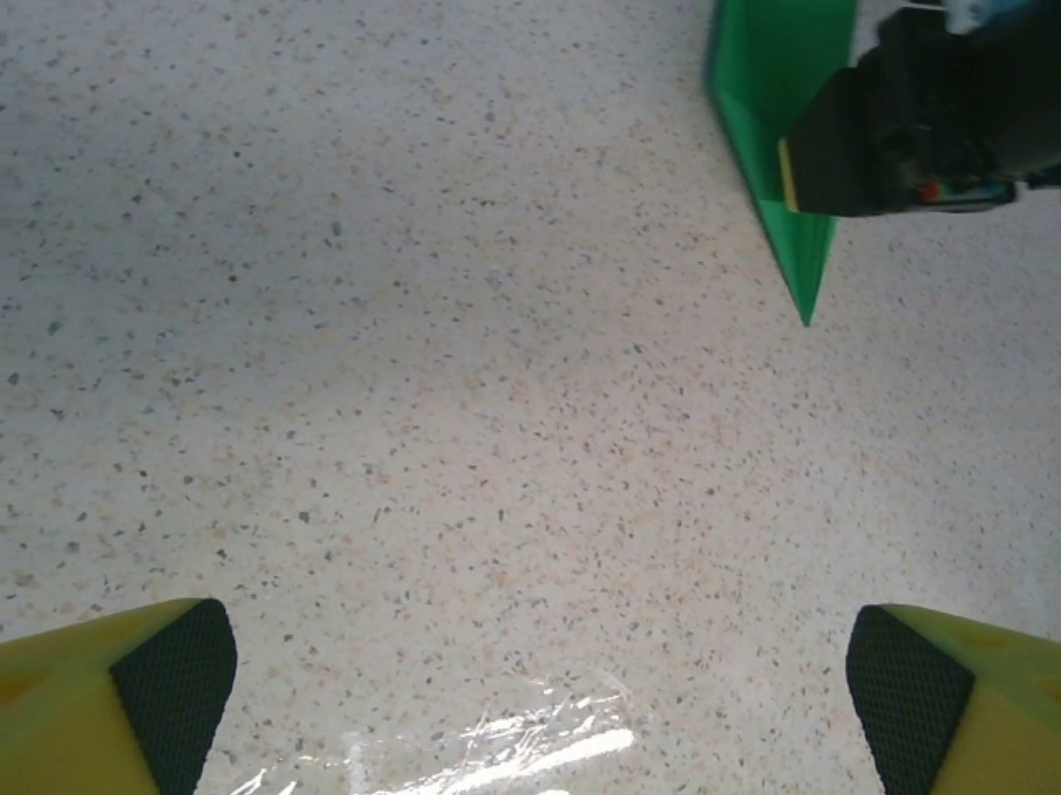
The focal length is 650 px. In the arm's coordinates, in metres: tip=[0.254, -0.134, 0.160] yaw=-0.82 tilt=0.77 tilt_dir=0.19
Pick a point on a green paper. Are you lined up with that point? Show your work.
Green paper: pixel (775, 53)
Going straight down, the gripper lands at: (348, 555)
Error right in the image ≈ 0.195 m
Error up in the image ≈ 0.242 m
Image right, in the arm's axes = (cos(yaw), sin(yaw)) = (cos(-0.82), sin(-0.82)) = (0.682, -0.731)
Image up, in the arm's axes = (-sin(yaw), cos(yaw)) = (0.731, 0.682)
Move = error right · image right + error up · image up = 0.195 · (0.682, -0.731) + 0.242 · (0.731, 0.682) = (0.310, 0.022) m
New position = tip + move = (0.254, -0.134) + (0.310, 0.022) = (0.564, -0.112) m
Length of the move = √(0.310² + 0.022²) = 0.311 m
Lined up (within 0.02 m)? 0.311 ≥ 0.02, so no
